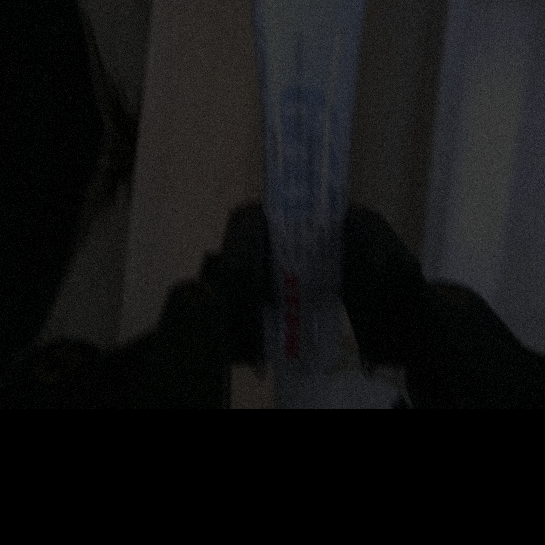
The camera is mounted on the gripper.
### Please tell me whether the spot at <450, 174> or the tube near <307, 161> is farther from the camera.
the spot at <450, 174>

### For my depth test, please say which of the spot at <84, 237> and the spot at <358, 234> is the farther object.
the spot at <84, 237>

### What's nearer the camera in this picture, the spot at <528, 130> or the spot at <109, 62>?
the spot at <528, 130>

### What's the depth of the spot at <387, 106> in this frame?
approx. 249 millimeters

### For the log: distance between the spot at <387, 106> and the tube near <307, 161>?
approx. 183 millimeters

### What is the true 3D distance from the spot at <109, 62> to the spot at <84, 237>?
approx. 154 millimeters

